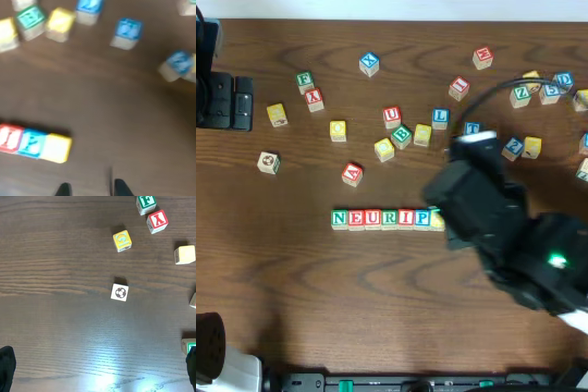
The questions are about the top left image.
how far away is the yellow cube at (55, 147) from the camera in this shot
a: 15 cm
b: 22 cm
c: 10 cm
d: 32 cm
d
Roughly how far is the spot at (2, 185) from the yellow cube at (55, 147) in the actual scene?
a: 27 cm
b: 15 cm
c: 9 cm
c
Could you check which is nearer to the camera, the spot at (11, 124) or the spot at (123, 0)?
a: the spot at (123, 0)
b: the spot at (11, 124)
b
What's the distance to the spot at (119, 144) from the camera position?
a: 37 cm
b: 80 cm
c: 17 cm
a
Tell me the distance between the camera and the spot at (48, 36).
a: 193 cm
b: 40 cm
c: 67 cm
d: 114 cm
b
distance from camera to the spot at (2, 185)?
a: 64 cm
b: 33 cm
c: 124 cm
b
